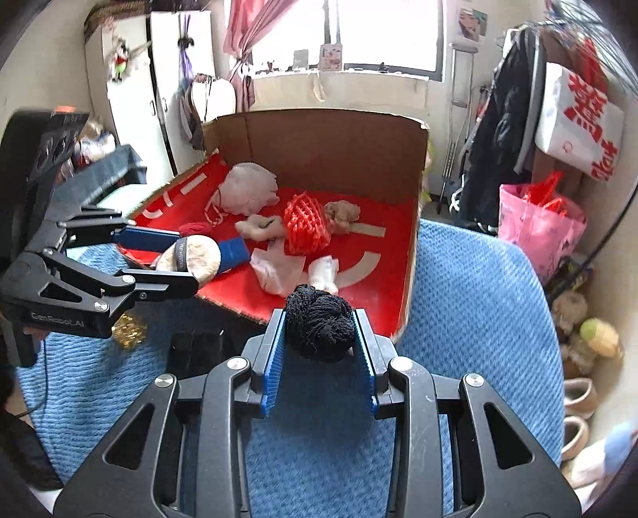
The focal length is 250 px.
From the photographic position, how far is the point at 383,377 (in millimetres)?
73

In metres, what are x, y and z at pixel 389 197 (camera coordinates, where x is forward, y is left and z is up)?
(0.359, -0.112, 0.088)

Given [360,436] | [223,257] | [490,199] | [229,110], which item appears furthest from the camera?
[229,110]

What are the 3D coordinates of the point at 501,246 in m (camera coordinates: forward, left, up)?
(0.293, -0.276, 0.012)

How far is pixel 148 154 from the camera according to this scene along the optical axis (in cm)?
136.2

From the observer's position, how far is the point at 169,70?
1185 mm

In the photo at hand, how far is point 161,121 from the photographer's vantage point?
134.5 cm

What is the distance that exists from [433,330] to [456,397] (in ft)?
0.537

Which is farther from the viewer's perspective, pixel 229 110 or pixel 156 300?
pixel 229 110

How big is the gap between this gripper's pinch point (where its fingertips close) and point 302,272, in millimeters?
137

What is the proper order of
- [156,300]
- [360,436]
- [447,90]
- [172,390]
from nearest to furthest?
[172,390], [156,300], [360,436], [447,90]

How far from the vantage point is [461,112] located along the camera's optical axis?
1.219 metres

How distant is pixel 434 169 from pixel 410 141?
1.555 m

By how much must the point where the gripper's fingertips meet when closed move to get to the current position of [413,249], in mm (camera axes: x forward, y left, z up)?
(56, -76, 41)

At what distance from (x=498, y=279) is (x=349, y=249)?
0.654 feet

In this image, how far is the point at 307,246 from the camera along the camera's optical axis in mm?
261

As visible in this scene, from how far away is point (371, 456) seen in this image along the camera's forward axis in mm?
133

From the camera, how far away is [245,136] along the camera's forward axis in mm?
375

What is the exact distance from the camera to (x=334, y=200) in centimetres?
37.7

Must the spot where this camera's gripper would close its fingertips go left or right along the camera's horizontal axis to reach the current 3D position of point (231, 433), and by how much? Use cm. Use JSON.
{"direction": "left", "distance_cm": 2.3}

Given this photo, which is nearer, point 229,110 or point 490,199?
point 490,199

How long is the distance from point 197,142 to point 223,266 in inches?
69.63

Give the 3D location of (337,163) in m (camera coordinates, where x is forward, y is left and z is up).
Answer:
(0.356, -0.031, 0.138)

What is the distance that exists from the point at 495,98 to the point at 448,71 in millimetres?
830

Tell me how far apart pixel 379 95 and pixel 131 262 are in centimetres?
176.2

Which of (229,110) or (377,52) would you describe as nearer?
(377,52)

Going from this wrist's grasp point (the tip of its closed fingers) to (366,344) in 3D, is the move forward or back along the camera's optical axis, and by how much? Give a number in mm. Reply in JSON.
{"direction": "back", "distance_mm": 39}
